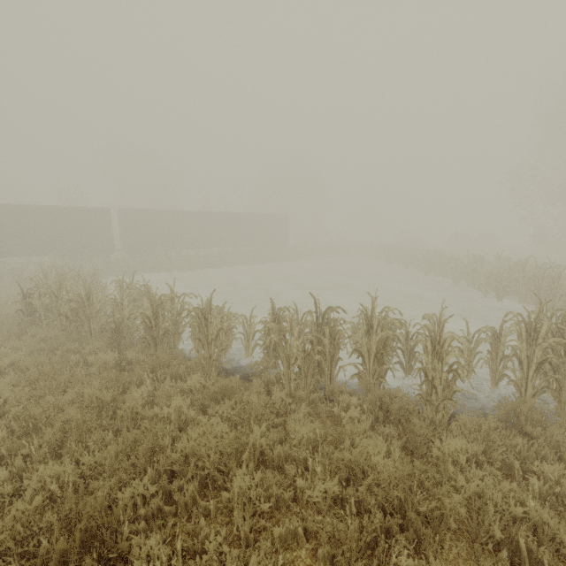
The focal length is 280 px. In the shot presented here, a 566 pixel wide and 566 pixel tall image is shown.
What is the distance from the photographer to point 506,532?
2869mm

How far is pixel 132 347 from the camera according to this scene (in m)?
7.37

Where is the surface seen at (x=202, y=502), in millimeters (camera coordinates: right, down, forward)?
(-924, 2537, 3268)

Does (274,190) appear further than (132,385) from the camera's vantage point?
Yes

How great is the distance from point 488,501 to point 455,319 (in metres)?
9.71

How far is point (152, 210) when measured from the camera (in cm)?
2631

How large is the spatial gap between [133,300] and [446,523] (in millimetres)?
10435

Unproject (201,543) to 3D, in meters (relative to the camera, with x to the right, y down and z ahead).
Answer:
(-0.84, 2.66, 2.89)

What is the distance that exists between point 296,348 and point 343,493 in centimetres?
251

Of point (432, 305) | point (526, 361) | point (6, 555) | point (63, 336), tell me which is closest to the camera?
point (6, 555)

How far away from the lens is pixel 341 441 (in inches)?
166

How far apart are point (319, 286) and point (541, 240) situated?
26329 millimetres

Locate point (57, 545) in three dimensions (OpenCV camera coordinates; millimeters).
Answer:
(-2119, 2459, 2654)

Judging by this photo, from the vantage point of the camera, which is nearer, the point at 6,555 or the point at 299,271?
the point at 6,555

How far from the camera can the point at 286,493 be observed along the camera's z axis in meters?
3.46

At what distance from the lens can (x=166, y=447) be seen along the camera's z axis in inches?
151

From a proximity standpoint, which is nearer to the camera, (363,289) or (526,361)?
(526,361)

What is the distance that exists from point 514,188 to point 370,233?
25097 millimetres

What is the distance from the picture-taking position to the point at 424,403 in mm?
4836

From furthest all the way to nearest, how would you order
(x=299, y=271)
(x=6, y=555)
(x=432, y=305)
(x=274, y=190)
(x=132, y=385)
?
(x=274, y=190) → (x=299, y=271) → (x=432, y=305) → (x=132, y=385) → (x=6, y=555)

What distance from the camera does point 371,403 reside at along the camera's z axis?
15.6 feet

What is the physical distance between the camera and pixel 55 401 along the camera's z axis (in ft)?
15.6
